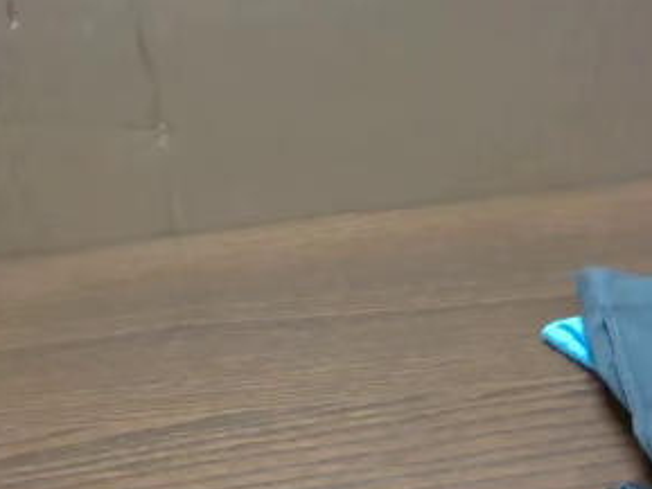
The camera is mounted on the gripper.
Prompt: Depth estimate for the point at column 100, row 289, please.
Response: Estimated at 55.9 cm.

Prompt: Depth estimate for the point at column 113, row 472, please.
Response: Estimated at 37.1 cm.

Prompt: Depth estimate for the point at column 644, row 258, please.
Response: Estimated at 51.9 cm.

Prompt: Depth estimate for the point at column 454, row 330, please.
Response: Estimated at 46.3 cm.

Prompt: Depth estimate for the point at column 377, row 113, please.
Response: Estimated at 60.4 cm.

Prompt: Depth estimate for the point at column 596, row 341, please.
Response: Estimated at 39.0 cm.

